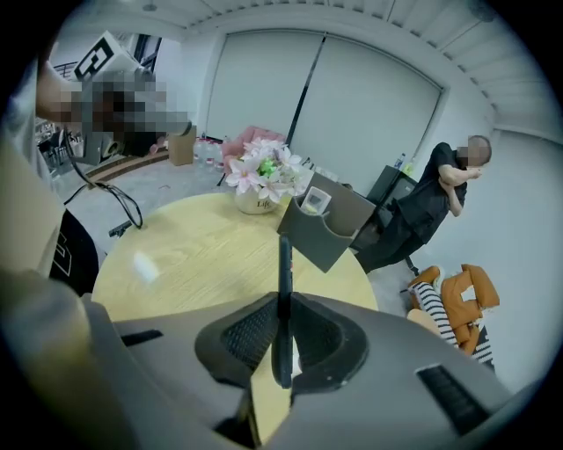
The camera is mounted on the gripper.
[request] Compared with the spot at pixel <240, 274>, is the spot at pixel <366, 179> closer to the camera? Reply YES or NO.
[reply] NO
[request] For this image, determine the depth of the spot at pixel <393, 154>. (Unit: millimeters) Leave out the unit.
[reply] 1382
[request] the spot at pixel <316, 205> further than 490 millimetres from cam
Reply YES or NO.
[reply] NO
